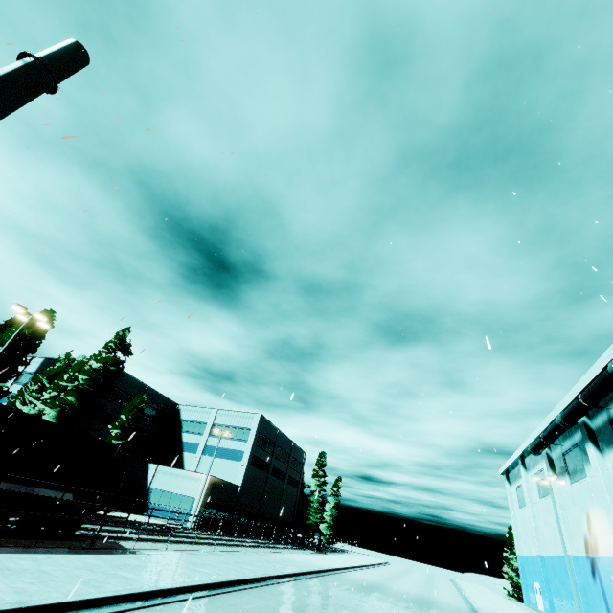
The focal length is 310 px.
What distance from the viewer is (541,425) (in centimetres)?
3164

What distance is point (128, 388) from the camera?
44.3m

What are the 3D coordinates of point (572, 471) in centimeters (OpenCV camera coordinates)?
(2416, 1502, 2786)

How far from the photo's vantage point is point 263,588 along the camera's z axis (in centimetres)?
1509

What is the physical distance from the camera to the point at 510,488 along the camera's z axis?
152 ft

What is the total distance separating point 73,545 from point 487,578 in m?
86.1

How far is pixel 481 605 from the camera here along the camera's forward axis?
26.3 metres

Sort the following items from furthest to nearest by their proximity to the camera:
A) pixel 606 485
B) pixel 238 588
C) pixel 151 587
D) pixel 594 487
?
pixel 594 487, pixel 606 485, pixel 238 588, pixel 151 587

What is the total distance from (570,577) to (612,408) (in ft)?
42.3

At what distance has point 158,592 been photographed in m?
9.99

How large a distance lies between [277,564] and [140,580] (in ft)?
49.0

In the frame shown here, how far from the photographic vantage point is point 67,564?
34.0ft

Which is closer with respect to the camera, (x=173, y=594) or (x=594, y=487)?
(x=173, y=594)

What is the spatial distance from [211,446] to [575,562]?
142 feet

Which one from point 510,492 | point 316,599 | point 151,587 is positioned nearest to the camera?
point 151,587

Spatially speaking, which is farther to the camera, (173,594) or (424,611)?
(424,611)

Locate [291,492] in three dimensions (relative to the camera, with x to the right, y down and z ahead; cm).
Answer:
(-285, 3578, 5888)

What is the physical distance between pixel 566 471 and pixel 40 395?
2021 inches

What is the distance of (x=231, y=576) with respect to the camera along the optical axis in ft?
48.0

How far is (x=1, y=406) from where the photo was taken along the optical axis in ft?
39.2

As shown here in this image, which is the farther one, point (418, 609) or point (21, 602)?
point (418, 609)

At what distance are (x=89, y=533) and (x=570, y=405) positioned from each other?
111ft

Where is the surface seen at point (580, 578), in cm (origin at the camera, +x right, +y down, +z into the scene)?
(2342, 2317, 2616)
